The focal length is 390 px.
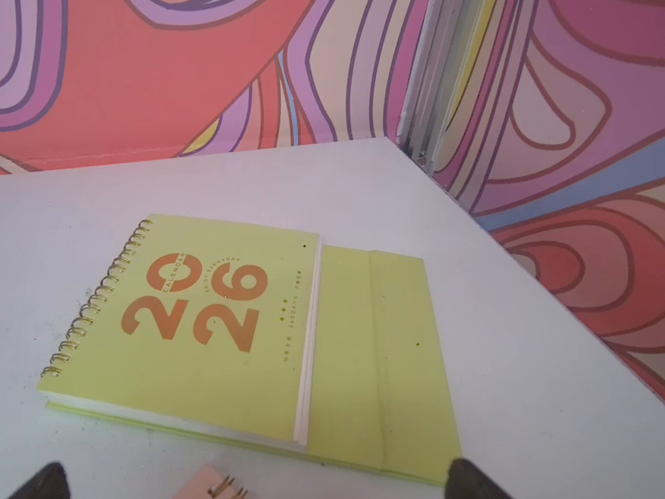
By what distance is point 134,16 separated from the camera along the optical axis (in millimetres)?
330

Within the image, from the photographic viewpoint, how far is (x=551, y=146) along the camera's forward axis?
34.3cm

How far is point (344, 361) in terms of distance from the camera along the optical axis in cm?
22.6

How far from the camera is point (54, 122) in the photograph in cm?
34.4

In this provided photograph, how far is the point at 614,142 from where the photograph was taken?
0.301 metres

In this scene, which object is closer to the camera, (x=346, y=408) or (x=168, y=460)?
(x=168, y=460)

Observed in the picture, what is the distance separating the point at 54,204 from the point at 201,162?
14.4 cm

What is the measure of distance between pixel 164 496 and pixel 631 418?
244 mm

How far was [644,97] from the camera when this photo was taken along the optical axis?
0.925ft

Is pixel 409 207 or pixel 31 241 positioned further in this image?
pixel 409 207

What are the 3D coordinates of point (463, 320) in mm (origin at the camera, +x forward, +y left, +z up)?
(273, -82, -44)

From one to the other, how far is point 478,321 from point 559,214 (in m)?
0.127

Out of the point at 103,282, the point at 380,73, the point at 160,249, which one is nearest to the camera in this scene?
the point at 103,282

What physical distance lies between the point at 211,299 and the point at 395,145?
1.121 ft

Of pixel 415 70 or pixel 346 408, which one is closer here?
pixel 346 408

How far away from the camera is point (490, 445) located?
0.209 meters

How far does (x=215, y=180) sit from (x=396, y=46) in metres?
0.237

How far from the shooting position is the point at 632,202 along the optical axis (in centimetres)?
29.5

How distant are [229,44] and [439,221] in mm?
253

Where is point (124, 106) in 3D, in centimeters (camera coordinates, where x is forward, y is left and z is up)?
(36.4, 21.1, 13.5)

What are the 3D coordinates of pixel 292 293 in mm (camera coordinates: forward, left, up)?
(252, 28, -27)

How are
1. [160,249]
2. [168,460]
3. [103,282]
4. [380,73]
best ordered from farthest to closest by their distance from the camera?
[380,73]
[160,249]
[103,282]
[168,460]

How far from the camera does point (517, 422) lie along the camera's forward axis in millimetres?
222
